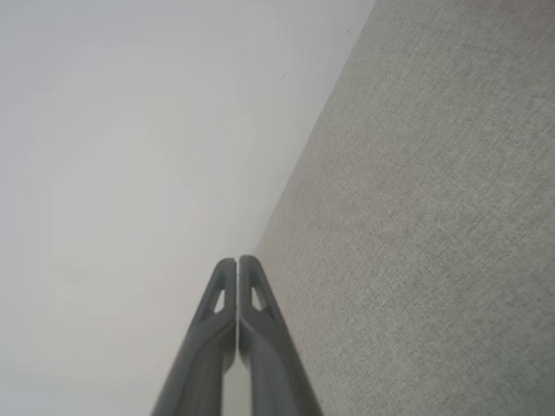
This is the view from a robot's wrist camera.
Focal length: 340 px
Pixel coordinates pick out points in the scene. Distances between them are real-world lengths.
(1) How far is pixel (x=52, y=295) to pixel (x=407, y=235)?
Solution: ~24.6 in
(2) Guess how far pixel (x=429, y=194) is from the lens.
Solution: ~7.9 in
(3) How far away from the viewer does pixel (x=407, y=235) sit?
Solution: ~8.1 in
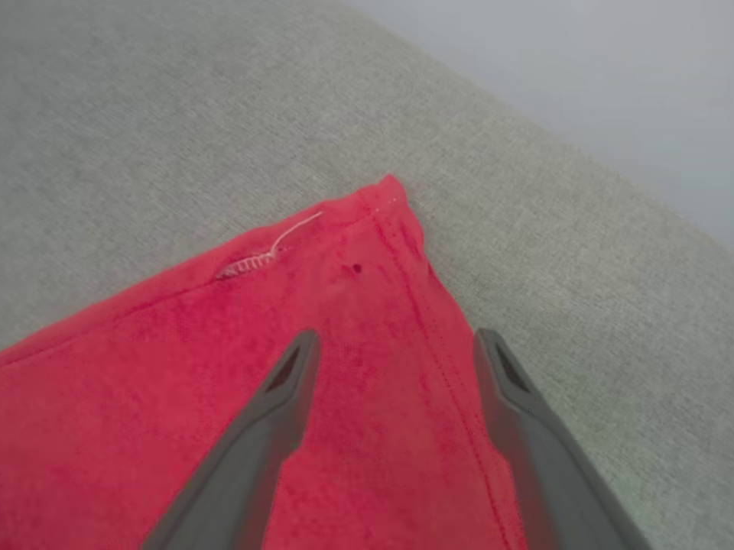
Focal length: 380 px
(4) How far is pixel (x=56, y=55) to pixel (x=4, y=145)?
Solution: ~2.5 in
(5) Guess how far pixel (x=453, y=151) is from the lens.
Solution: ~7.5 in
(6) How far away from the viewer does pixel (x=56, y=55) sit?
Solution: ~8.3 in
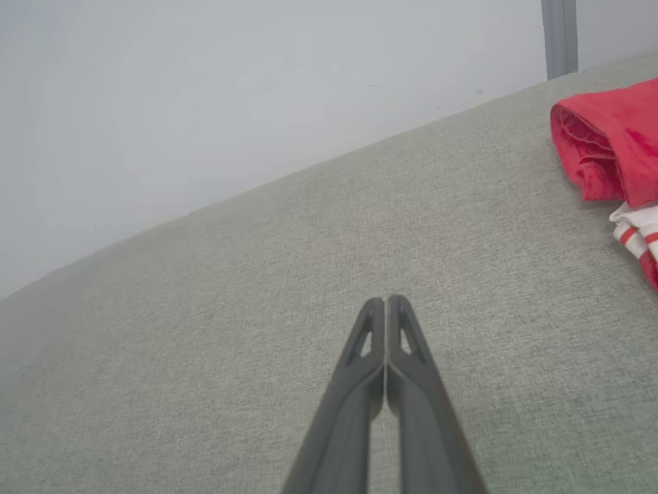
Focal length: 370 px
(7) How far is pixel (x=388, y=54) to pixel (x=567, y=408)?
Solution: ~20.7 in
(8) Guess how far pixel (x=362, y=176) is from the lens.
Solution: ~13.8 in
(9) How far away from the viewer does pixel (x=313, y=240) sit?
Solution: ~11.7 in
